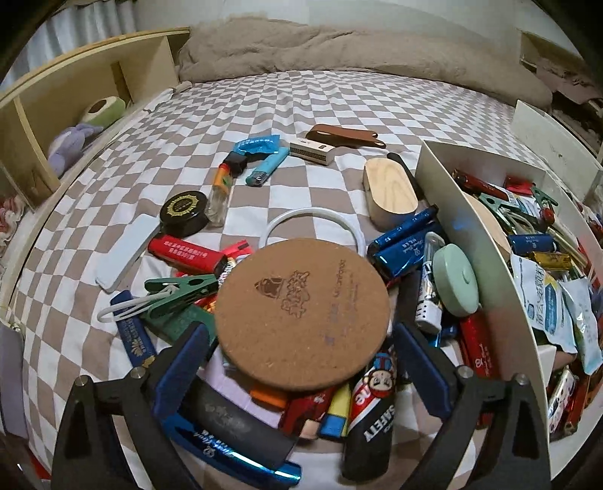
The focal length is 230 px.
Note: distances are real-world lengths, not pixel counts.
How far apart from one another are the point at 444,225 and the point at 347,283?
0.123 meters

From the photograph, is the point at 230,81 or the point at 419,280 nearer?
the point at 419,280

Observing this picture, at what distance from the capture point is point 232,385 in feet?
0.369

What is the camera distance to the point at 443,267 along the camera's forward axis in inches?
4.76

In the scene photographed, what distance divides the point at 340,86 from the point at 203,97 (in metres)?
0.370

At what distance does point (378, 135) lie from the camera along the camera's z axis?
1.000 feet

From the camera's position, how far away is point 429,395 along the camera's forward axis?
0.220 ft

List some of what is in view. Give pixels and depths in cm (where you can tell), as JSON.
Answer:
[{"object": "white container box", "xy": [486, 242], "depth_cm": 11.7}, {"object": "round cork coaster", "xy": [301, 314], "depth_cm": 11.0}, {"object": "black round tin", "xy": [185, 213], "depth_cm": 18.1}, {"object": "white ring", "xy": [312, 222]}, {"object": "beige blanket", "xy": [339, 52]}]

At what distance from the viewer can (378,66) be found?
0.620m

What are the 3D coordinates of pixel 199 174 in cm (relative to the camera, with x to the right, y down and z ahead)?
(-12.2, -10.3, 25.1)

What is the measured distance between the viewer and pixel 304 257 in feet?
0.426

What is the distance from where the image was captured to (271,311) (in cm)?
11.2

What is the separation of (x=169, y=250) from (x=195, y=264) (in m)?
0.032

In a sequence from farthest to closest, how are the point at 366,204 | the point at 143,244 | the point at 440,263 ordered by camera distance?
the point at 366,204
the point at 143,244
the point at 440,263

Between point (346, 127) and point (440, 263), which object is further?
point (346, 127)

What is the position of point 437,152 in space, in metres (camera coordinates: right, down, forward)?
(0.149, -0.114, 0.198)

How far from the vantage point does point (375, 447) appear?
0.080m

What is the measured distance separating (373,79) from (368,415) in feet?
2.628
